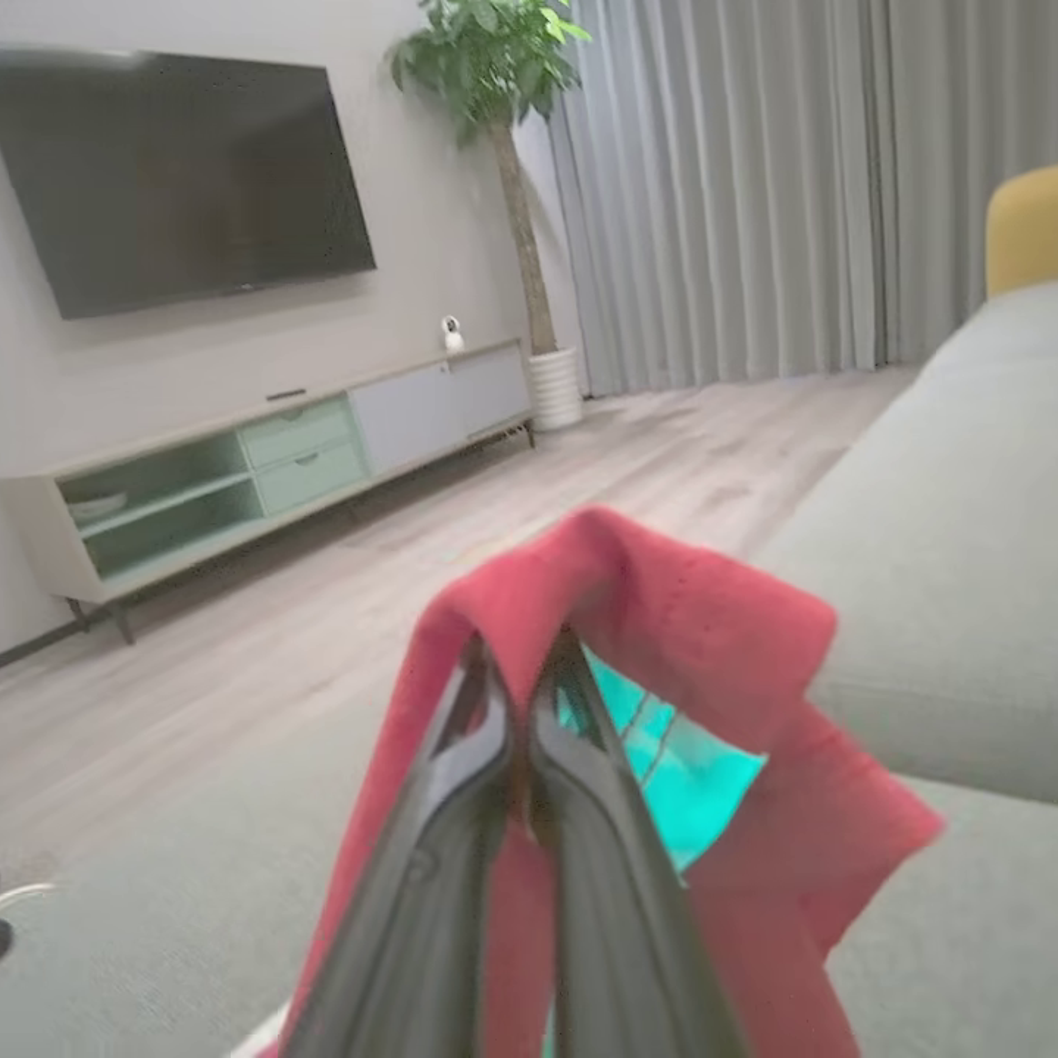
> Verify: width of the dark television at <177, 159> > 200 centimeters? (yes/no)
no
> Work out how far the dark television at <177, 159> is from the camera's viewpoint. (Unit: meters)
about 2.289 meters
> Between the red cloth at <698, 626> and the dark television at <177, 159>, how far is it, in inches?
about 111.2 inches
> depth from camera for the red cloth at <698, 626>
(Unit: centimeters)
about 9.2 centimeters
